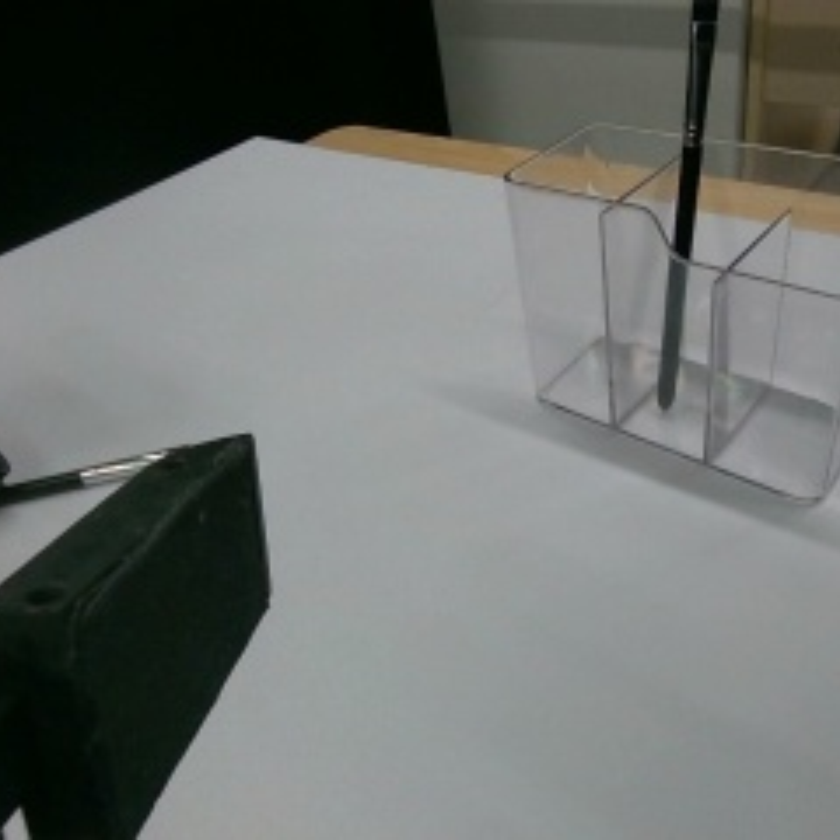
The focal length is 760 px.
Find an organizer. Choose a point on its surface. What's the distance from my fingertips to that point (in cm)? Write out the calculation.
Where the fingertips would meet: at (583, 477), depth ≈ 11.2 cm
Organizer: at (593, 218), depth ≈ 25.1 cm
Ahead = object depth - fingertip depth = 25.1 - 11.2 = 13.9 cm
Right of the fingertips ≈ 1.5 cm
Down from the fingertips ≈ -7.5 cm
Total distance = sqrt(ahead^2 + right^2 + down^2) = sqrt(13.9^2 + 1.5^2 + (-7.5)^2) = 15.9 cm
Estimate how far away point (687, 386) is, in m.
0.27
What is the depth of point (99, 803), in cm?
6.3
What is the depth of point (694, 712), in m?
0.21
